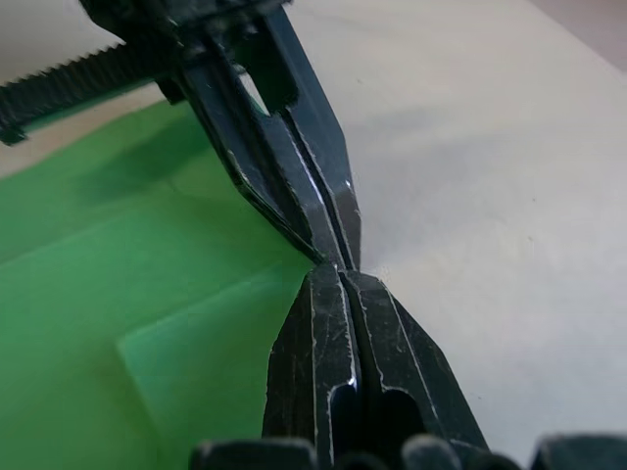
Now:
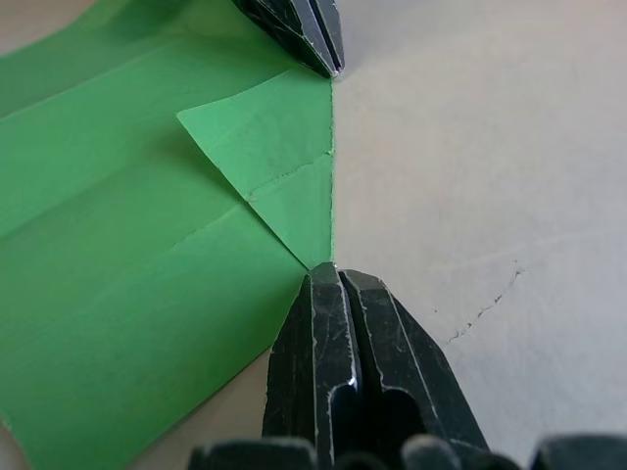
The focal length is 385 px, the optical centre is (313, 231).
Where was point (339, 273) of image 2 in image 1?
on the gripper
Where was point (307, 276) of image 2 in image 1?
on the gripper
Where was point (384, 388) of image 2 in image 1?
on the gripper
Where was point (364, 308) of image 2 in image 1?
on the gripper
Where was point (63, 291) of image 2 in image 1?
out of view
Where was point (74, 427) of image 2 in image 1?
out of view
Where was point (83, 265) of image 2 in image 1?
out of view
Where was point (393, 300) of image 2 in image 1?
on the gripper
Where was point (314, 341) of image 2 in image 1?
on the gripper
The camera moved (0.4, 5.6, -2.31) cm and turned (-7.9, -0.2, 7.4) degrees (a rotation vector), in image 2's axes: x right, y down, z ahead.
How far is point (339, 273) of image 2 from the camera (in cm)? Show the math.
Match in image 1: it moves with the camera, so can't triangulate
Depth by eye: about 9.0 cm
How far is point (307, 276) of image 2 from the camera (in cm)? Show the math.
Match in image 1: it moves with the camera, so can't triangulate
Depth by eye: about 8.7 cm
